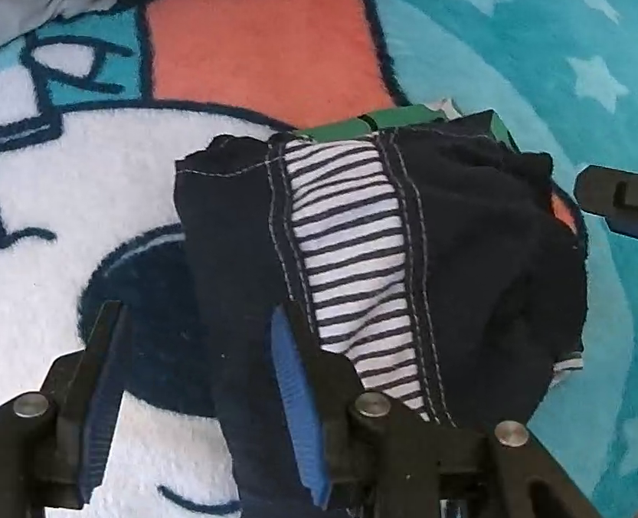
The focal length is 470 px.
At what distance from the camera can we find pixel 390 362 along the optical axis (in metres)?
0.162

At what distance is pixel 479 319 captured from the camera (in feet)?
0.536

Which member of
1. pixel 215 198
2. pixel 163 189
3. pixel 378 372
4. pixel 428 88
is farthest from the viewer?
pixel 428 88

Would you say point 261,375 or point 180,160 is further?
point 180,160

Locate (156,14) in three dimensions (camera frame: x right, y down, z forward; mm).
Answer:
(-87, -138, 227)

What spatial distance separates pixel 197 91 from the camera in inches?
8.74

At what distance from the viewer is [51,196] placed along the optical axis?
19.6 centimetres

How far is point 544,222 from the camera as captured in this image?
179 mm

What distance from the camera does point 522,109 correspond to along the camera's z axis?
267 mm

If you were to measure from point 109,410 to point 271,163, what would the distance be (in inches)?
4.71

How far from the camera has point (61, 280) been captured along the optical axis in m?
0.190

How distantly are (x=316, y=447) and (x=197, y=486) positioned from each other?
4.74 inches

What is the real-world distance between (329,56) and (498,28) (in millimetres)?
133

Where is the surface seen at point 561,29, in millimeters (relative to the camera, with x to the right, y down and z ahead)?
(199, -161, 298)

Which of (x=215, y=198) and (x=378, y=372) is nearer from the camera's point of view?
(x=378, y=372)

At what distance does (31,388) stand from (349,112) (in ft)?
0.679

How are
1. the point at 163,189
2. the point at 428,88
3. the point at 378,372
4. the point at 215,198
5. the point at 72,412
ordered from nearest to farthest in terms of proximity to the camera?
the point at 72,412, the point at 378,372, the point at 215,198, the point at 163,189, the point at 428,88

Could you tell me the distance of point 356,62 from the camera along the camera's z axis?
0.246 metres

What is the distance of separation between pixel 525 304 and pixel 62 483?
16.6cm

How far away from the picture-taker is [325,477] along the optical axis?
77 millimetres

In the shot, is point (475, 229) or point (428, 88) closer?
point (475, 229)

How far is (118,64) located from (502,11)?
263mm

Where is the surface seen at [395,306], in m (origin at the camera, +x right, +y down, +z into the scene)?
(0.027, 0.017, 0.164)
